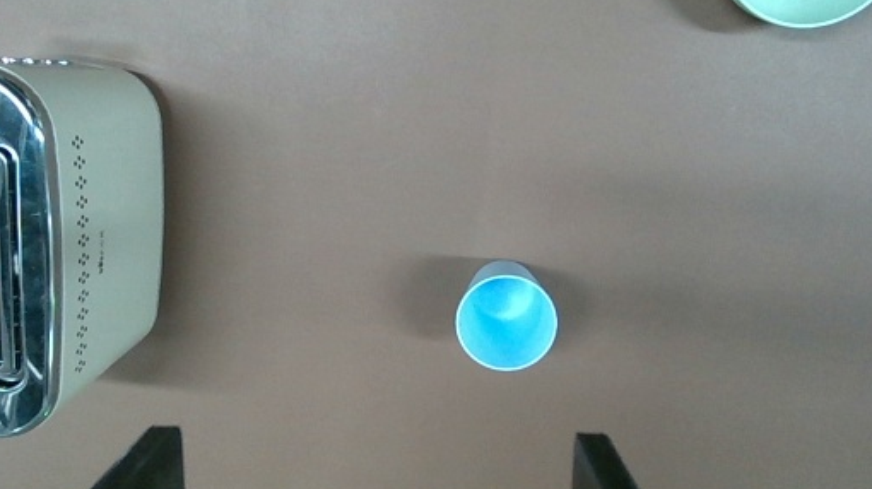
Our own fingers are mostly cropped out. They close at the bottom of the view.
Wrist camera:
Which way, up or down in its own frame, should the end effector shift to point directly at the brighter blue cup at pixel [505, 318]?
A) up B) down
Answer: B
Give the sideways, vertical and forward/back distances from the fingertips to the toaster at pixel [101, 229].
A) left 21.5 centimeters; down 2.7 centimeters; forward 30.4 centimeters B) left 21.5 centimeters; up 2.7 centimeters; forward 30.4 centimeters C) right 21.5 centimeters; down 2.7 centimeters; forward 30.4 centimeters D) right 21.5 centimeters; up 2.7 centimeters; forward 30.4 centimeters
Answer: B
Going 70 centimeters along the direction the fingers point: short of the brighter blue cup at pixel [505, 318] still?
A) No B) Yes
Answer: A
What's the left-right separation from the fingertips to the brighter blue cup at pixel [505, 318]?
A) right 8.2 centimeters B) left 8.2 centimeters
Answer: A
